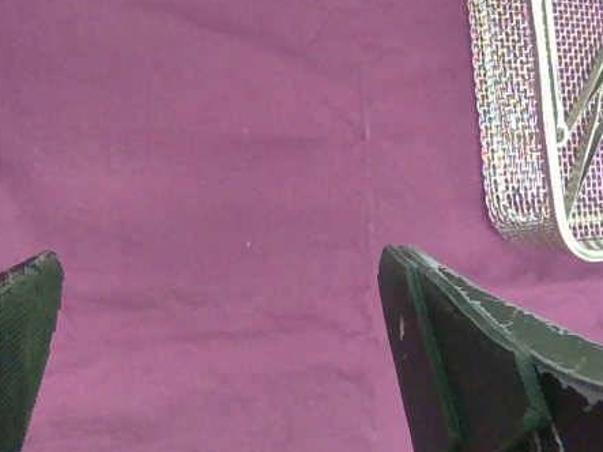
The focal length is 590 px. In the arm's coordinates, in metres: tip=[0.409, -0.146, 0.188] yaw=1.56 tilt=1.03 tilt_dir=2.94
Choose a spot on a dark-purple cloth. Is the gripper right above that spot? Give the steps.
Dark-purple cloth: pixel (80, 42)
Where the gripper would land: (143, 255)
Gap right in the image ≈ -0.038 m
Gap up in the image ≈ 0.111 m
Image right, in the arm's axes = (cos(yaw), sin(yaw)) = (cos(1.56), sin(1.56)) = (0.011, 1.000)
Image up, in the arm's axes = (-sin(yaw), cos(yaw)) = (-1.000, 0.011)
Move = gap right * image right + gap up * image up = -0.038 * (0.011, 1.000) + 0.111 * (-1.000, 0.011) = (-0.111, -0.037) m
New position = tip + move = (0.409, -0.146) + (-0.111, -0.037) = (0.298, -0.183) m
Distance to move = sqrt((-0.111)^2 + (-0.037)^2) = 0.117 m
Lined up (within 0.02 m)? 0.117 >= 0.02, so no
